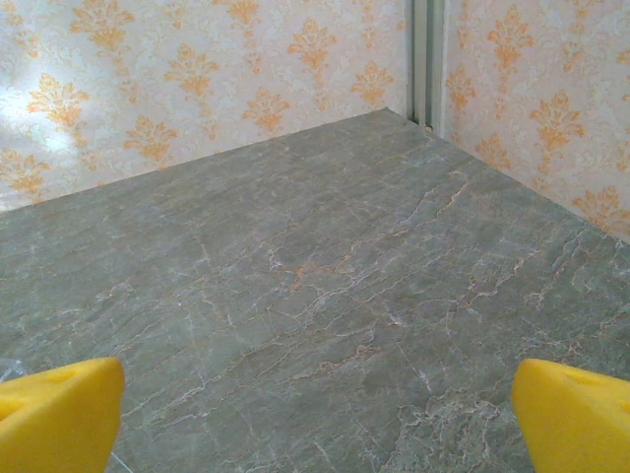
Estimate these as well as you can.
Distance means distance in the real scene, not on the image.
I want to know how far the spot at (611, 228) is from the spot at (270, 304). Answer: ~29.1 centimeters
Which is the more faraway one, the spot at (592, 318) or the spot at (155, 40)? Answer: the spot at (155, 40)
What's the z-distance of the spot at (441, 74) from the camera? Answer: ~47.6 centimeters
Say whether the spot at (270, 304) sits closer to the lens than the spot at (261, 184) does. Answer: yes
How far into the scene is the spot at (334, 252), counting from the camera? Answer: ~29.2 centimeters
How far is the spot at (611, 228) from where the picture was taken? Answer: ~32.1 centimeters
